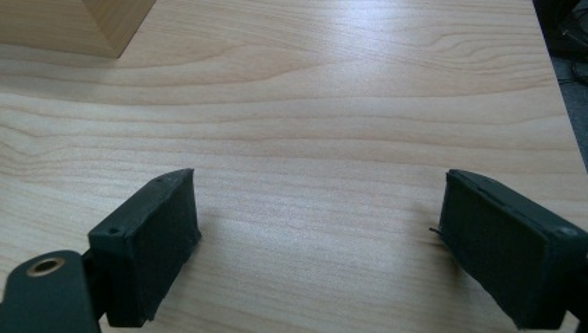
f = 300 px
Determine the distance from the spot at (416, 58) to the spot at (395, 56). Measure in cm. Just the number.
1.0
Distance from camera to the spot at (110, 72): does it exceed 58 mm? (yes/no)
Yes.
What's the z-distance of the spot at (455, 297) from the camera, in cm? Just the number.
9.2
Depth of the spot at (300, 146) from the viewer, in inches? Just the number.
4.7
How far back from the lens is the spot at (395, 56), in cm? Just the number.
14.2
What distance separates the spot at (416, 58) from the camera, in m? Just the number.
0.141
